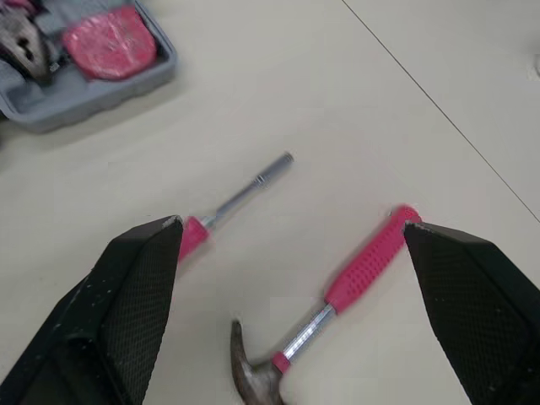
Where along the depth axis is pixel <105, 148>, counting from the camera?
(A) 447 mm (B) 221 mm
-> B
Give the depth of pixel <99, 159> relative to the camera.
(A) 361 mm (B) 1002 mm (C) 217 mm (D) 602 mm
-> C
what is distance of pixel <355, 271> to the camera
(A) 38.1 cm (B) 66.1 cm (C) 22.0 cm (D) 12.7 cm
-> C
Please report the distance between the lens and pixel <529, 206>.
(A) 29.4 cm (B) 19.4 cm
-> A
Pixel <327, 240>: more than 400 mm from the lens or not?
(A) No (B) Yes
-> A
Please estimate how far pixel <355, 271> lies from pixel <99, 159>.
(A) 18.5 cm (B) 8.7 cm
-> A
